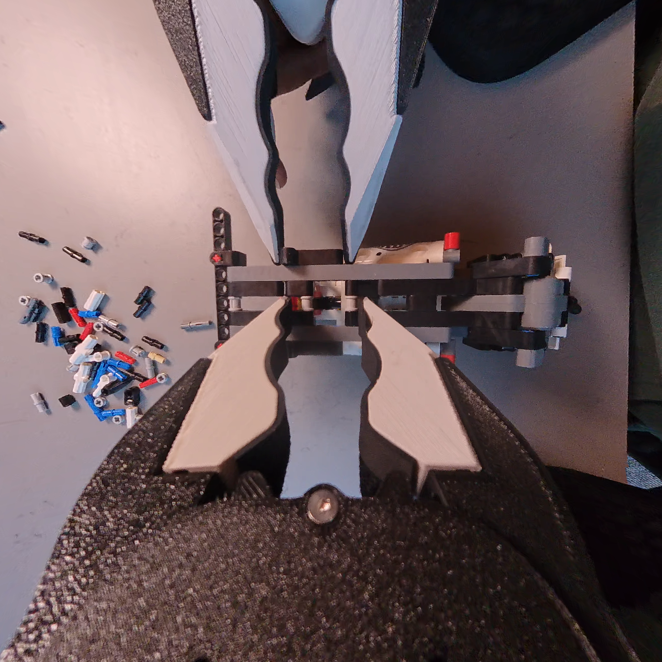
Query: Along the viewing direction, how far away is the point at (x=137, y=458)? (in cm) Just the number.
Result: 6.4
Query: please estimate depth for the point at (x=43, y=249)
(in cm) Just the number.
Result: 21.6
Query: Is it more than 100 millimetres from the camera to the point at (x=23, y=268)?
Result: yes
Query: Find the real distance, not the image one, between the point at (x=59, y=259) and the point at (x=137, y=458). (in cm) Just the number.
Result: 24.2
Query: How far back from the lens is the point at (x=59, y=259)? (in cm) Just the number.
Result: 21.7
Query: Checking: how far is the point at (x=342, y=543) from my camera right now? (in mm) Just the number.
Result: 48
